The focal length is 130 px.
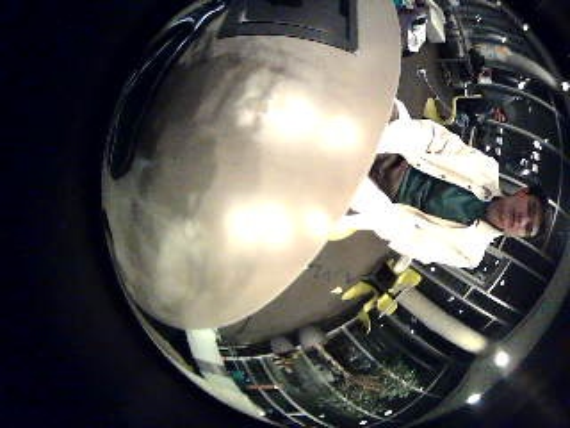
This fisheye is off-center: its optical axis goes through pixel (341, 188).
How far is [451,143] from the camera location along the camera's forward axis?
377 millimetres

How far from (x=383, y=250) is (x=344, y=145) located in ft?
8.094

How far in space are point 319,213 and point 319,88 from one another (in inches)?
5.00

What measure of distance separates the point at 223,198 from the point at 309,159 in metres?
0.082

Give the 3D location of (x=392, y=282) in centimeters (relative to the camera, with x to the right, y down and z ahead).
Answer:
(107.6, 199.8, 237.0)

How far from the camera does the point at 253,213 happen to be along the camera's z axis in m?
0.104

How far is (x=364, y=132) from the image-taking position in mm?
149

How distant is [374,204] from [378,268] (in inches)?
105.49

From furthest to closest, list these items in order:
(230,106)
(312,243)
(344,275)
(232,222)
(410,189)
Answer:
(344,275) → (410,189) → (312,243) → (232,222) → (230,106)

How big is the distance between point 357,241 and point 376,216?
1.364 m

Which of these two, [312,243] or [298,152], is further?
[312,243]

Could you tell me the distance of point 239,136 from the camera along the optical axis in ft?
0.263

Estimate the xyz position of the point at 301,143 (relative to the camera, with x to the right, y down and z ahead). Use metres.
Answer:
(-0.035, -0.040, 0.112)

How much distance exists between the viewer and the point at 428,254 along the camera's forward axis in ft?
1.204

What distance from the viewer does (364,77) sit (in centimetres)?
12.2

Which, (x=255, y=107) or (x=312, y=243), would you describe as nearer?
(x=255, y=107)

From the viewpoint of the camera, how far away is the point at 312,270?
1.307m

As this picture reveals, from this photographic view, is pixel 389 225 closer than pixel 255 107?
No

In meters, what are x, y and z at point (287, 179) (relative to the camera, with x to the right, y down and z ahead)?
(-0.049, -0.008, 0.115)

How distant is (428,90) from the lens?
4.871ft

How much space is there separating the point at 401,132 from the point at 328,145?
355 millimetres

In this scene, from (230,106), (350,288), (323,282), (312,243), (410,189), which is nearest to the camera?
(230,106)

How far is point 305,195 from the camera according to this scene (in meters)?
0.131
